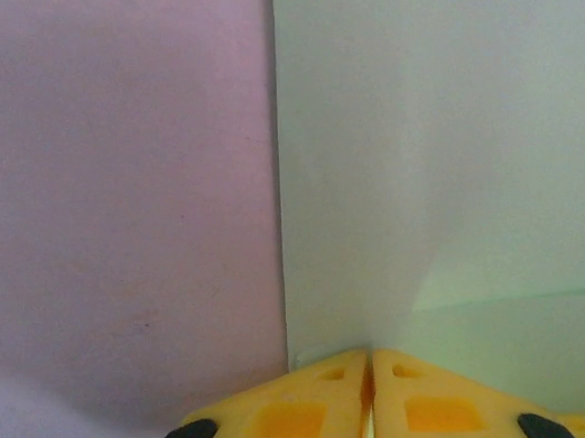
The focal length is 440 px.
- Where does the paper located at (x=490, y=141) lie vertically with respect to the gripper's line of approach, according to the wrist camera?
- up by 43 mm
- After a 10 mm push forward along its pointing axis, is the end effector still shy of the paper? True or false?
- true
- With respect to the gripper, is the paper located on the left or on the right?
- right
